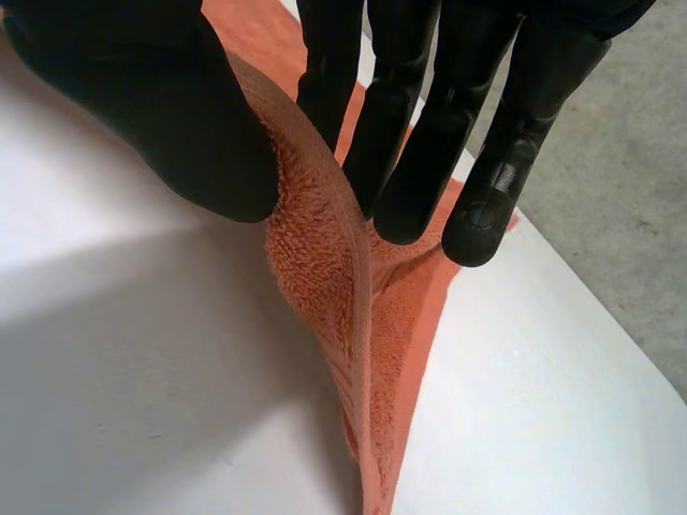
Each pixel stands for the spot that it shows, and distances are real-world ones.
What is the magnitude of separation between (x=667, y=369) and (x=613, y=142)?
0.323m

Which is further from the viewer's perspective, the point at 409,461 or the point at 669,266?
the point at 669,266

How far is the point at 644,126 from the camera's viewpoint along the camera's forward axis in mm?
533

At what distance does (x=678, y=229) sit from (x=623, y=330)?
0.493 ft

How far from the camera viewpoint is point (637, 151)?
0.543 metres

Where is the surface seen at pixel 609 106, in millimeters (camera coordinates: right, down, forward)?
(352, -193, 548)

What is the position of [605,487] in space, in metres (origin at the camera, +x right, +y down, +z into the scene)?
(0.175, 0.154, 0.275)

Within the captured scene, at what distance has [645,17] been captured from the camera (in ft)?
1.671

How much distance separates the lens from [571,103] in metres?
0.568

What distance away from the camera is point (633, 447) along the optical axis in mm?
345

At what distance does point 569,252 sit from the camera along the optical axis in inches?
24.11

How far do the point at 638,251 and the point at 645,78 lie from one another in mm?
221

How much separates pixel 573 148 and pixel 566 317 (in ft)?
0.879

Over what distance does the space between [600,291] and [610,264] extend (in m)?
0.042

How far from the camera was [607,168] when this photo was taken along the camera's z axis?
56.5cm

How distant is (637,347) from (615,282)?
0.092m

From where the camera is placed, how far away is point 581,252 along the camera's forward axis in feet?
1.981

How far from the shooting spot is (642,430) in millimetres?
383

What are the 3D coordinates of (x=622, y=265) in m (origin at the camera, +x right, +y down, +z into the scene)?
(0.391, 0.016, 0.581)

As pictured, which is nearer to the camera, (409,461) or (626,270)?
(409,461)
